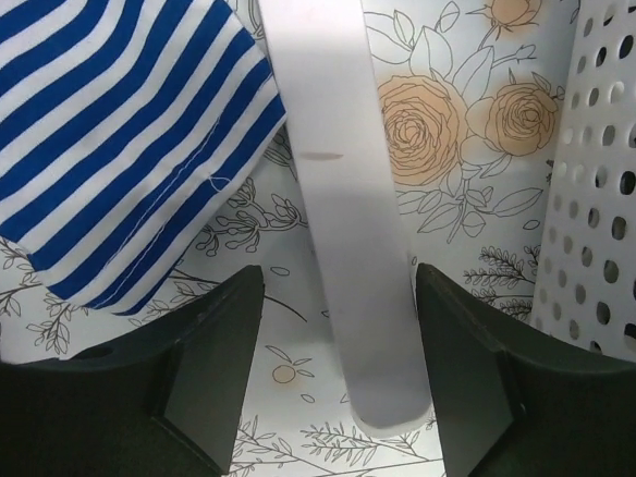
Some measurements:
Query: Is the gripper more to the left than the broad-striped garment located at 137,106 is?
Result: No
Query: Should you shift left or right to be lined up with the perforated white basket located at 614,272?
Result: Right
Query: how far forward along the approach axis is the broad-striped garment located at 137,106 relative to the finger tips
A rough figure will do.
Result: Approx. 0.02 metres
